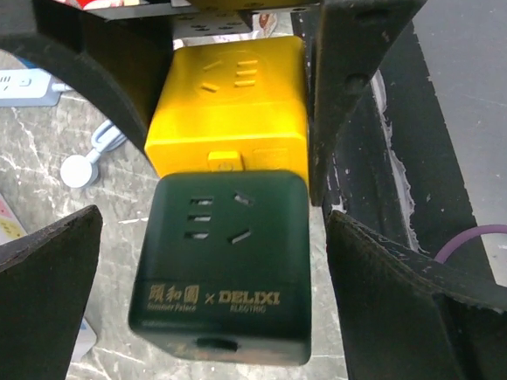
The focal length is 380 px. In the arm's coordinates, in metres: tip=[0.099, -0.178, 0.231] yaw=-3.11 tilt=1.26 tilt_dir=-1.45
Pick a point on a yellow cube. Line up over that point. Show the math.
Yellow cube: pixel (228, 126)
Spot straight below the gripper: (213, 216)
Gap right in the image ≈ 0.013 m
Gap up in the image ≈ 0.026 m
Image right, in the arm's axes = (cos(yaw), sin(yaw)) = (cos(-3.11), sin(-3.11)) = (-1.000, -0.032)
Image up, in the arm's axes = (-sin(yaw), cos(yaw)) = (0.032, -1.000)
Move = gap right × image right + gap up × image up = 0.013 × (-1.000, -0.032) + 0.026 × (0.032, -1.000) = (-0.012, -0.026) m
New position = tip + move = (0.099, -0.178) + (-0.012, -0.026) = (0.087, -0.204) m
Distance to move = √((-0.012)² + (-0.026)²) = 0.029 m
Lined up to begin with (within 0.02 m)? 0.029 ≥ 0.02, so no
